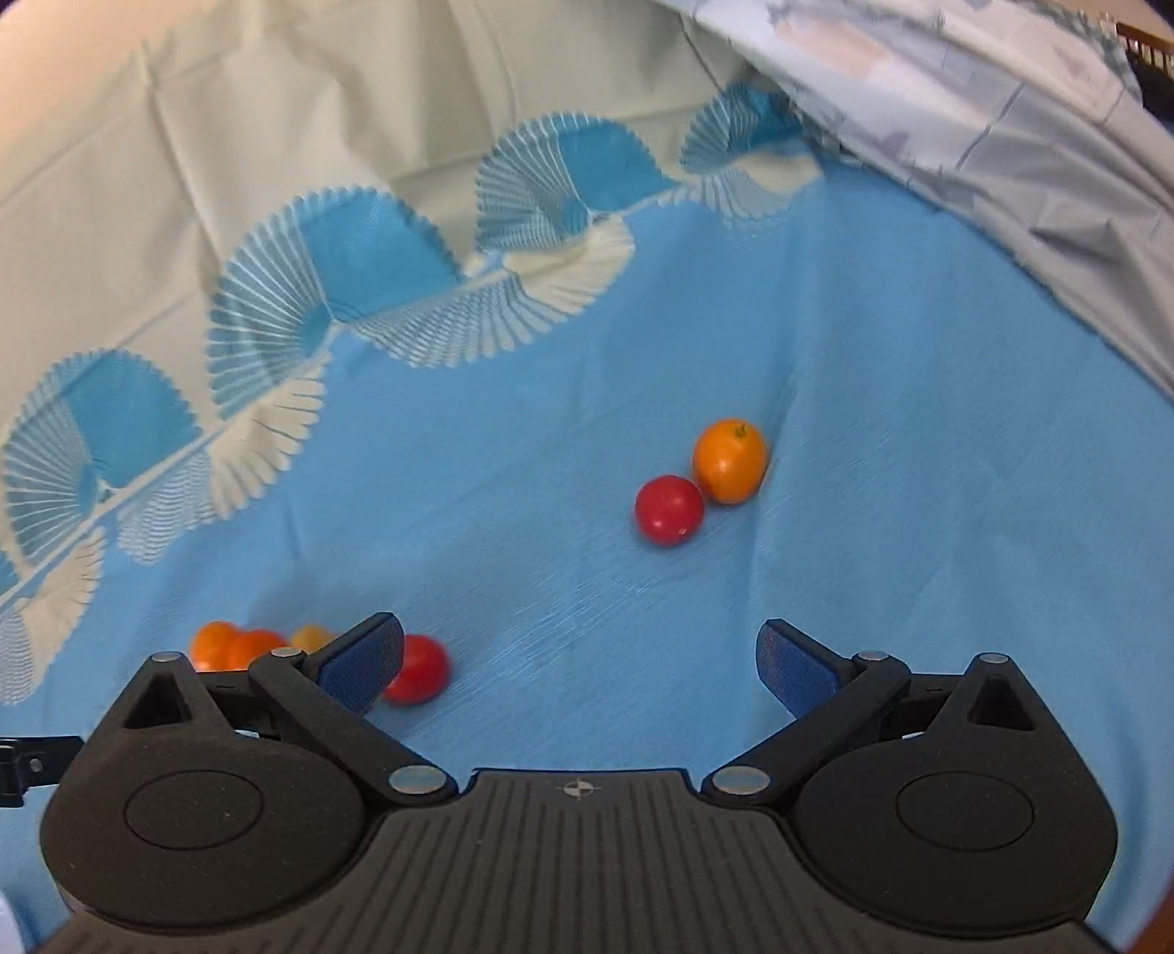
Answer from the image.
Q: Estimate the small orange at (731, 455)'s real width, not how big it looks in the image. Use meters. Digits only.
A: 0.035
Q: Looking at the picture, what's the actual width of the smooth oval red tomato at (670, 505)? Use meters. Digits only.
A: 0.030
Q: What's the depth of the smooth oval red tomato at (670, 505) in this frame? Use meters. Digits only.
A: 0.223
Q: how far the small orange at (731, 455) from the smooth oval red tomato at (670, 505)
Use meters. Digits only.
A: 0.033
